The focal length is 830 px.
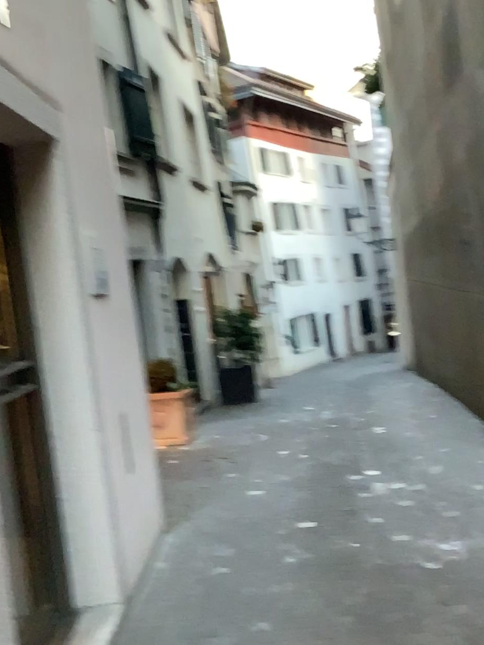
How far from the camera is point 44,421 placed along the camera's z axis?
11.9 ft

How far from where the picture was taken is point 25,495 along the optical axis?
3650mm

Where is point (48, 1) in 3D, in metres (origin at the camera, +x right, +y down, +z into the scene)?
(-0.89, -1.48, 3.74)

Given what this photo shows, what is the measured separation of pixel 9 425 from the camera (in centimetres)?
364

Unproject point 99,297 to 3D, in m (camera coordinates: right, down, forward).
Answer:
(-0.69, -0.12, 4.03)

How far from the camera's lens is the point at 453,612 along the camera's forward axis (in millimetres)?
3339

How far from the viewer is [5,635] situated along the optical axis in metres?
2.29

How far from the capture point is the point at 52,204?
361 cm

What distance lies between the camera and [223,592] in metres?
3.87

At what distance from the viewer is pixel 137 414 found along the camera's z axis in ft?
14.9

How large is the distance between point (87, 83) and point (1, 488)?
2181 mm

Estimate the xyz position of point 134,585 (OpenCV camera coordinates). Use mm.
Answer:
(-511, 1241, 4022)

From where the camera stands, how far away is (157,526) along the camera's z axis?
4.72 m
